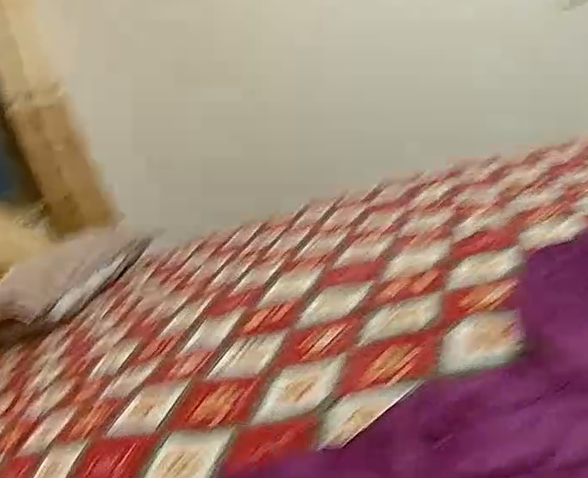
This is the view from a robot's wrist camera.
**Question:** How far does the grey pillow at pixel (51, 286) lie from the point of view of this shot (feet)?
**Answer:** about 4.0 feet

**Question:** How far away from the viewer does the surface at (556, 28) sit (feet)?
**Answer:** about 5.9 feet

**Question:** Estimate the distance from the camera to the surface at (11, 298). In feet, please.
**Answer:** about 3.8 feet

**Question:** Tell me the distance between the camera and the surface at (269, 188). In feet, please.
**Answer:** about 7.2 feet

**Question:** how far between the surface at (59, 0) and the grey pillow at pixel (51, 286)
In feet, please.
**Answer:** about 5.3 feet

